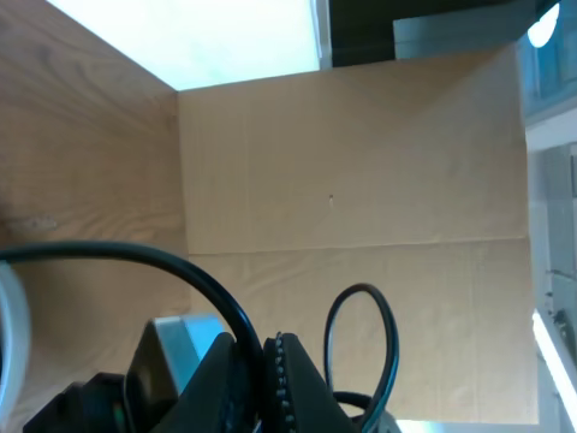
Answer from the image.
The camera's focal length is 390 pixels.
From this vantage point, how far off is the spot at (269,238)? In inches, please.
37.5 in.
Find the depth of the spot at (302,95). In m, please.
0.929 m.
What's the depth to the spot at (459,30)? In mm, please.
2598 mm.
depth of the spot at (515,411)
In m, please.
0.904 m.
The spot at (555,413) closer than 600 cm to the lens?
Yes.
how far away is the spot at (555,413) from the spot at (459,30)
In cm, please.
313.1 cm.
